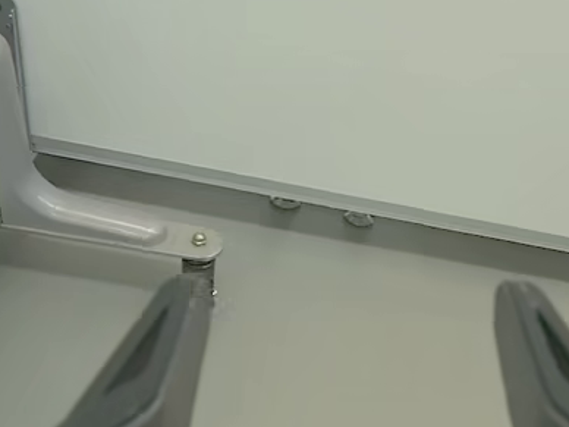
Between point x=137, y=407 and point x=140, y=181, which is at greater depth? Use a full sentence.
Of the pair point x=137, y=407 and point x=140, y=181, the one farther out is point x=140, y=181.
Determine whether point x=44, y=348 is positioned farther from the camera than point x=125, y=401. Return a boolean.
True
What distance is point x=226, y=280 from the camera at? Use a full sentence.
Point x=226, y=280 appears at a camera distance of 0.782 m.
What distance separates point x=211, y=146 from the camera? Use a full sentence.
The distance between the lens and point x=211, y=146 is 0.783 m.
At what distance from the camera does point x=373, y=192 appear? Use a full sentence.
The photo places point x=373, y=192 at a depth of 0.797 m.
